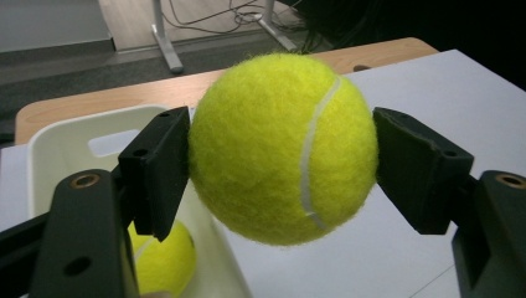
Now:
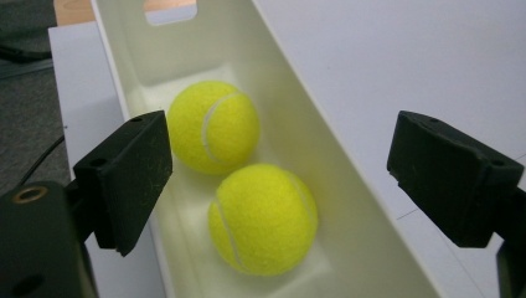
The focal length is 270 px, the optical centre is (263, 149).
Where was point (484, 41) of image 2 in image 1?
hidden
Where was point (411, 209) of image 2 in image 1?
out of view
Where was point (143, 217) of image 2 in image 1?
on the gripper
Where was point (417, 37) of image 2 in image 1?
hidden
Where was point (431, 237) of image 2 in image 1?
out of view
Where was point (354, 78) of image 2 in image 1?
hidden
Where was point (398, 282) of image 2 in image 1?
out of view
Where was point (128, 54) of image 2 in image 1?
hidden
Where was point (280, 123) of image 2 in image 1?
[216, 256]
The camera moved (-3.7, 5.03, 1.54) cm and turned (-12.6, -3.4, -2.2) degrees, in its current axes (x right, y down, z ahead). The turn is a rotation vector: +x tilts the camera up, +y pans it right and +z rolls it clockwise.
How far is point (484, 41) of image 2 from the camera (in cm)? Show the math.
Match in image 1: hidden, so can't triangulate
Depth ≈ 33.7 cm
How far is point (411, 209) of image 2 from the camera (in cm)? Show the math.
Match in image 1: out of view, so can't triangulate
Depth ≈ 22.1 cm
